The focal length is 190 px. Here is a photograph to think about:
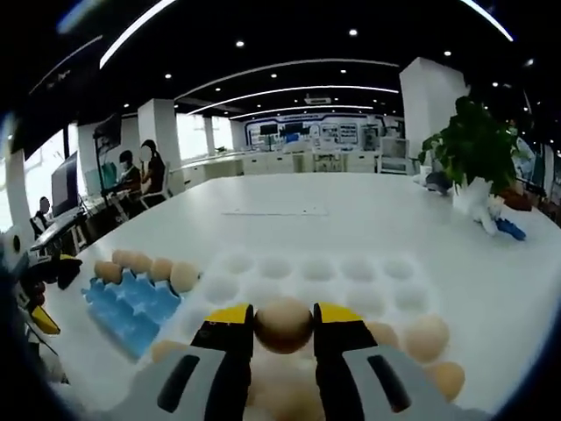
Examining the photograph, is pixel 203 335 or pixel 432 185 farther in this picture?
pixel 432 185

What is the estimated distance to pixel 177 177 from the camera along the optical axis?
3.72 m

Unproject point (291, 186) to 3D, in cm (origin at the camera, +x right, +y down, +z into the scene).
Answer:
(3.3, -13.4, 77.9)

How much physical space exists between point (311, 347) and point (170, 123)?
5175mm

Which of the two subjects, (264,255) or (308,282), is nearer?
(308,282)

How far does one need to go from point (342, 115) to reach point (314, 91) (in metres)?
1.30

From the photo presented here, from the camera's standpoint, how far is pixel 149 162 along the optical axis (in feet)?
5.53

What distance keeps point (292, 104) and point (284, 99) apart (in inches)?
13.47

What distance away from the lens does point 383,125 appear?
17.897ft

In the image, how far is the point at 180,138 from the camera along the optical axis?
15.157 ft

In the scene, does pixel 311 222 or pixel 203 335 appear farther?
pixel 311 222

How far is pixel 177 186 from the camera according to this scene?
3757 millimetres

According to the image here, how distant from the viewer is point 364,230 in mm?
373

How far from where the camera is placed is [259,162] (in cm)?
276.5

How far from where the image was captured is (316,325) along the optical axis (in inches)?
3.39

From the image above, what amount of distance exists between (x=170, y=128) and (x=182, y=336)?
16.574ft

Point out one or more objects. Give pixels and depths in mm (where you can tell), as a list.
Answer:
- dimpled blue tray (131,307)
- brown egg (283,324): 92 mm

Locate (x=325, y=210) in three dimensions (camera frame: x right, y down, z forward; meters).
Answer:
(0.113, -0.019, 0.489)
